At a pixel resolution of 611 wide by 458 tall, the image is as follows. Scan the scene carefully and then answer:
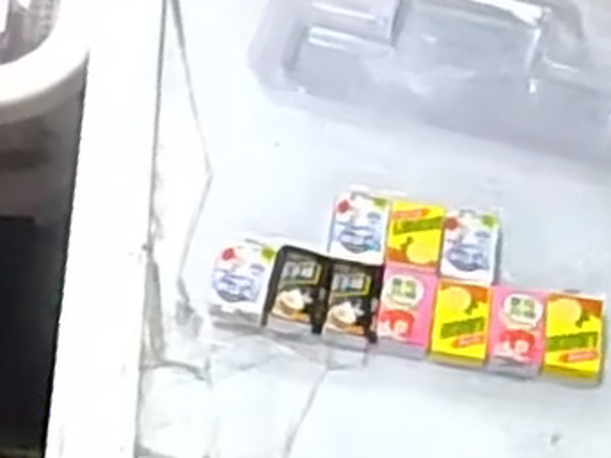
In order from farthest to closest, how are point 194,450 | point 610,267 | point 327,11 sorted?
point 327,11 → point 610,267 → point 194,450

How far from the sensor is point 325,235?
363 millimetres

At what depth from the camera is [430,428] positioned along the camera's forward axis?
1.110 ft

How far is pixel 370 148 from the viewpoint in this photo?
0.384 m

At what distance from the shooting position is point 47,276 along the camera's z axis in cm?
65.6

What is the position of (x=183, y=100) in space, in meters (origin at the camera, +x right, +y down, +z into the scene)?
(-0.042, -0.044, 0.400)

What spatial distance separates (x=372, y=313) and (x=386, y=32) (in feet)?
0.392

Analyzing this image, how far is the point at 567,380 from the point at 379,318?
0.058m

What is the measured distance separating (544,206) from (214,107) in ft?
0.379

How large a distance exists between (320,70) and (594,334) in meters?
0.132

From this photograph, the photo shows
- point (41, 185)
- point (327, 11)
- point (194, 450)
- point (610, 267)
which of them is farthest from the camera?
point (41, 185)

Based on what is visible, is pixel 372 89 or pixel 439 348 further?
pixel 372 89

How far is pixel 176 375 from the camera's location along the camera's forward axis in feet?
1.133

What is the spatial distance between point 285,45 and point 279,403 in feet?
0.434

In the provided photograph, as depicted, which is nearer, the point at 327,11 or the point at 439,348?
the point at 439,348

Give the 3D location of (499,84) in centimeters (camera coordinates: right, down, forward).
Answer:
(6.8, -5.1, 40.7)

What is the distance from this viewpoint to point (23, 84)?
46.7 cm

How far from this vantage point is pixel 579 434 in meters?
0.336

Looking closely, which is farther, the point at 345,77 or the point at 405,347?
the point at 345,77

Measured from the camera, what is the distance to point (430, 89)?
0.405m

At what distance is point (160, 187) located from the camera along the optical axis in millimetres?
381

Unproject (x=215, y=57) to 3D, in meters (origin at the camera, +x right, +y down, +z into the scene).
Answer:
(-0.031, -0.060, 0.406)

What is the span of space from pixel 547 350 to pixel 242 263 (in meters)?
0.095
